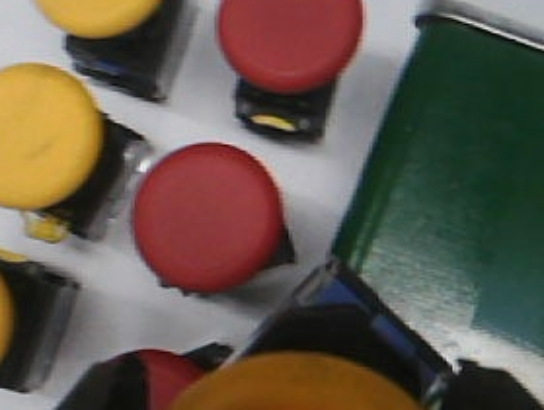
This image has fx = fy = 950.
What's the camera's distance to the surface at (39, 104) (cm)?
25 cm
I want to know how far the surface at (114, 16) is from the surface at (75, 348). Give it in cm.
12 cm
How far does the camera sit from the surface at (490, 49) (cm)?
25 cm
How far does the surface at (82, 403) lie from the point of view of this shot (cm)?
11 cm
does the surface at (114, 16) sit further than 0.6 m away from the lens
no
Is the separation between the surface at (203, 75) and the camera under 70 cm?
yes
